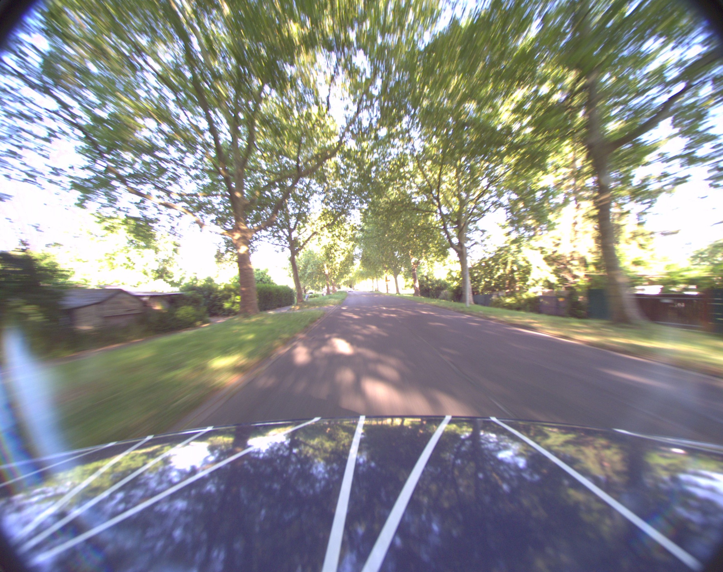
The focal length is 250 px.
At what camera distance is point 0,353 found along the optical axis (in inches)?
304

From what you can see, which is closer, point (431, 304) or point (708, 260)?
point (431, 304)

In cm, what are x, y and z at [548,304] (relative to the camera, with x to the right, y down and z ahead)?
(1398, 113, 1915)

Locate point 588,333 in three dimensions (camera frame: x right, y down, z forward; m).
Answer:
(6.43, 1.29, 7.25)

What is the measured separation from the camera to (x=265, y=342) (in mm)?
7444

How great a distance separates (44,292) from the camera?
8.86 meters

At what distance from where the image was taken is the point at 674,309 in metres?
11.7

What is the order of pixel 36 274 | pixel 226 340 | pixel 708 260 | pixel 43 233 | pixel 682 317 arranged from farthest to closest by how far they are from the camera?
pixel 708 260 > pixel 682 317 > pixel 43 233 > pixel 36 274 > pixel 226 340

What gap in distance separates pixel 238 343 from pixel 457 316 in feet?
33.7

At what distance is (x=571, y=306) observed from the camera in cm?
1695

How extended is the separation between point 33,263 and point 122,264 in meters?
51.8

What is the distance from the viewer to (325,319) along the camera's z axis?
13907 millimetres

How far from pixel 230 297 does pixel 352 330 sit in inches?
614

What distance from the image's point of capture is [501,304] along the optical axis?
23106mm

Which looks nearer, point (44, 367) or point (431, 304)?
point (44, 367)

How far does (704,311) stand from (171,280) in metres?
69.9

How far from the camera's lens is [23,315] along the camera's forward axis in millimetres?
8358

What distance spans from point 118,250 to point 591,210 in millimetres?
59397

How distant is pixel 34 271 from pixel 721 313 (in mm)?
24596

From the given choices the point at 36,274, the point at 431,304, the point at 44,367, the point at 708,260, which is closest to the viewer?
the point at 44,367

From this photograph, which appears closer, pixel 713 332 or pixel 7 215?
pixel 7 215

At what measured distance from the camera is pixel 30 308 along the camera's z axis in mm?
8195

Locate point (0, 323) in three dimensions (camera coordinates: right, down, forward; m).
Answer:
(-11.31, 1.08, 7.93)
